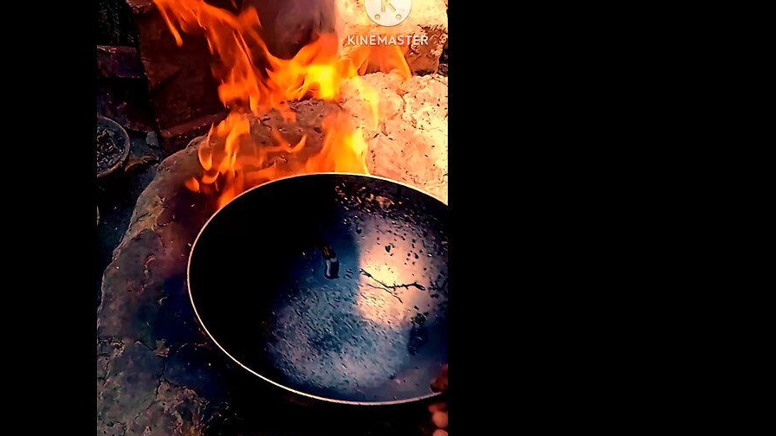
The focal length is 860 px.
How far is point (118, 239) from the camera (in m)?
0.931
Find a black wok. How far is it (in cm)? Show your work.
Pixel: (327, 286)
Edge pixels: (192, 248), (445, 322)
Size in the image = sqrt((445 - 192)^2 + (322 - 248)^2) = 264 px
Physical size ≈ 28.9 cm
Depth = focal length * physical size / size in the image = 860 * 28.9 / 264 = 94.1 cm
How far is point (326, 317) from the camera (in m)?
0.946
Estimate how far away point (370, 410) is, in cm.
89.8
